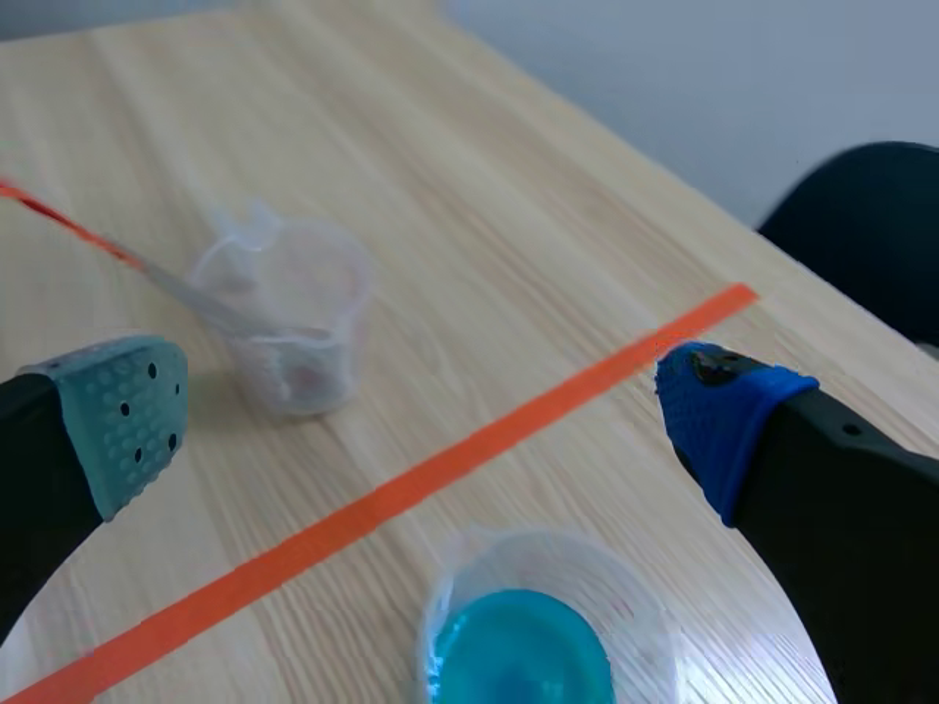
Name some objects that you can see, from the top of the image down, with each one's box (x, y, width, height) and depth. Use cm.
1. black chair: [759, 142, 180, 204]; 49.8 cm
2. clear plastic measuring cup: [189, 202, 182, 213]; 35.3 cm
3. orange tape strip: [4, 285, 753, 419]; 27.2 cm
4. clear plastic measuring cup: [417, 531, 259, 173]; 26.4 cm

